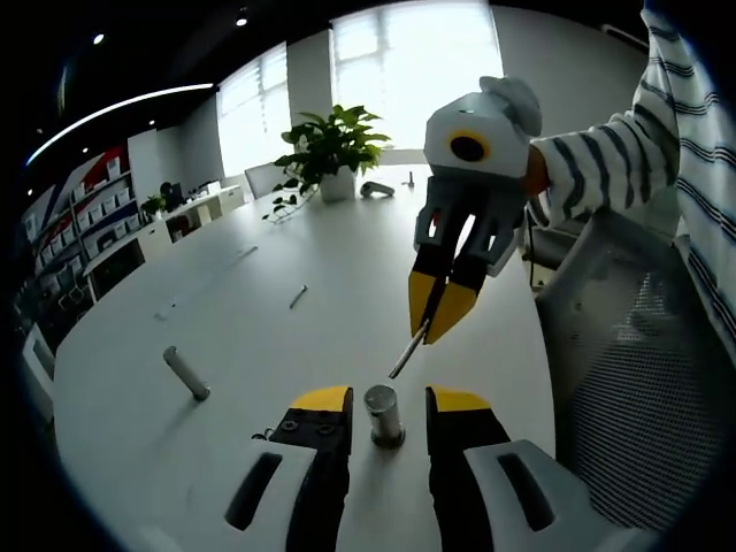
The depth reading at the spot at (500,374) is 20.3 cm.
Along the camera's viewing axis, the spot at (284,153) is 276.5 cm out.
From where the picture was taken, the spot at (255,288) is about 36.6 cm away.
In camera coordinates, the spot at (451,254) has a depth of 17.6 cm.
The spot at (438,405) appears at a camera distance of 8.9 cm.
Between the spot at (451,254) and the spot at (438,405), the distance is 11.5 cm.
